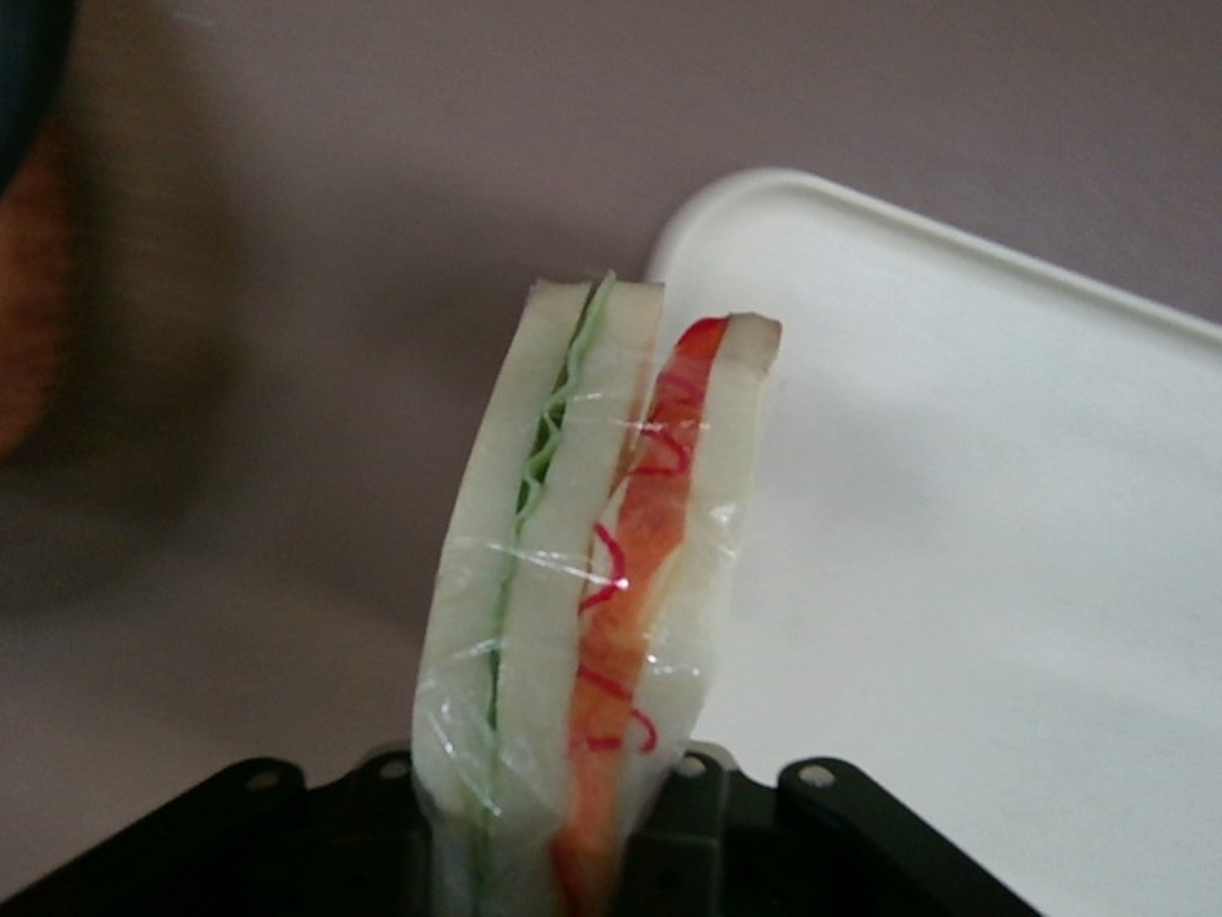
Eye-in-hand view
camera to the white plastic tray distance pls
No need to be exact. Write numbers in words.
Two hundred thirty-five millimetres

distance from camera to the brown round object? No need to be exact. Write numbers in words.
Two hundred twenty-six millimetres

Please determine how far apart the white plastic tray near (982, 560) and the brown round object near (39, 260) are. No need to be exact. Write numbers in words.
Three hundred eight millimetres

